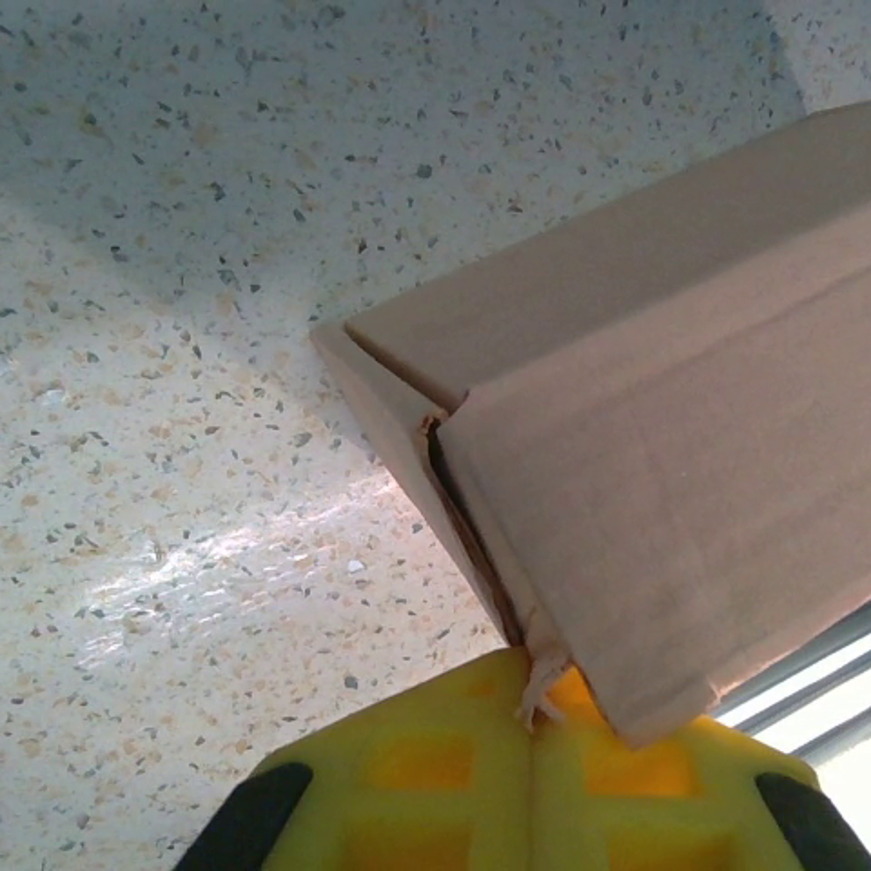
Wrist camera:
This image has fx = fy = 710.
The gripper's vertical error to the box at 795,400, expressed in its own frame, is 41 mm up.
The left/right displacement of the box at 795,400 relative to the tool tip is 29 mm to the right.
